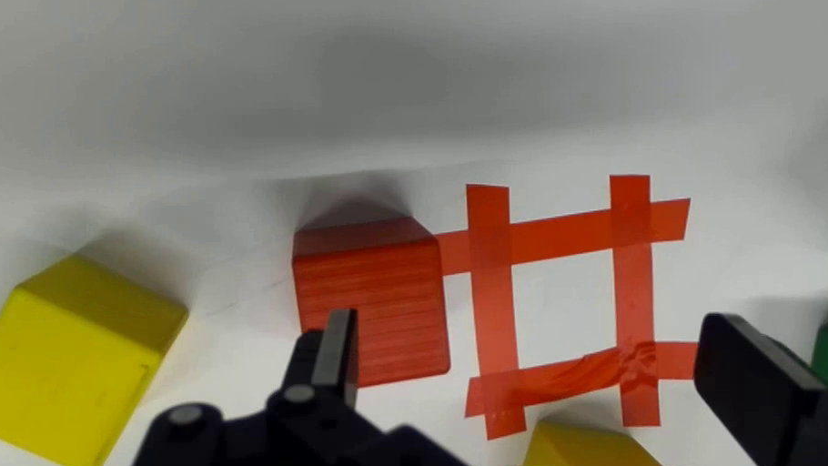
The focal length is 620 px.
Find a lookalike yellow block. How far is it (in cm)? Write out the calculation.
Location: (84, 331)
Edges: (22, 448), (115, 274)
Size in pixels = sqrt((115 - 22)^2 + (448 - 274)^2) = 197 px
True size ≈ 6.6 cm
Depth = focal length * true size / size in pixels = 620 * 6.6 / 197 = 20.8 cm
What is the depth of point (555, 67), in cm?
25.3
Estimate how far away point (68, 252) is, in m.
0.238
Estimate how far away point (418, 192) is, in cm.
25.5
